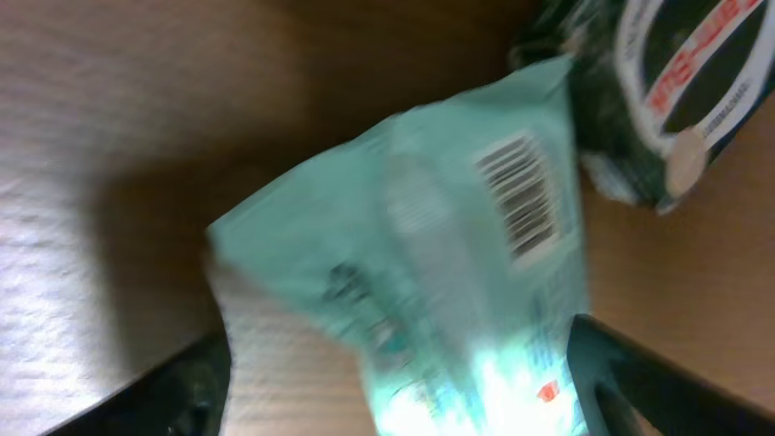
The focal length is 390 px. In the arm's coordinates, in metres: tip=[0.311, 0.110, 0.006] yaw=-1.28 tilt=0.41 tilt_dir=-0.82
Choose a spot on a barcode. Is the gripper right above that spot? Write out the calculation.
Barcode: pixel (512, 167)
Where the gripper would land: (383, 360)
Error right in the picture ≈ 0.025 m
Error up in the picture ≈ 0.047 m
Picture right, in the arm's axes = (cos(yaw), sin(yaw)) = (cos(-1.28), sin(-1.28)) = (0.287, -0.958)
Picture up, in the arm's axes = (-sin(yaw), cos(yaw)) = (0.958, 0.287)
Move = error right × picture right + error up × picture up = 0.025 × (0.287, -0.958) + 0.047 × (0.958, 0.287) = (0.052, -0.010) m
Goal = tip + move = (0.311, 0.110) + (0.052, -0.010) = (0.363, 0.100) m
Length of the move = √(0.052² + (-0.010)²) = 0.053 m
Lined up (within 0.02 m)? 0.053 ≥ 0.02, so no
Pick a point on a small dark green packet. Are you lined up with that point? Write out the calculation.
Small dark green packet: pixel (673, 78)
Where the gripper would land: (383, 360)
Error right in the picture ≈ 0.070 m
Error up in the picture ≈ 0.067 m
Picture right, in the arm's axes = (cos(yaw), sin(yaw)) = (cos(-1.28), sin(-1.28)) = (0.287, -0.958)
Picture up, in the arm's axes = (-sin(yaw), cos(yaw)) = (0.958, 0.287)
Move = error right × picture right + error up × picture up = 0.070 × (0.287, -0.958) + 0.067 × (0.958, 0.287) = (0.084, -0.048) m
Goal = tip + move = (0.311, 0.110) + (0.084, -0.048) = (0.395, 0.062) m
Length of the move = √(0.084² + (-0.048)²) = 0.097 m
Lined up (within 0.02 m)? 0.097 ≥ 0.02, so no
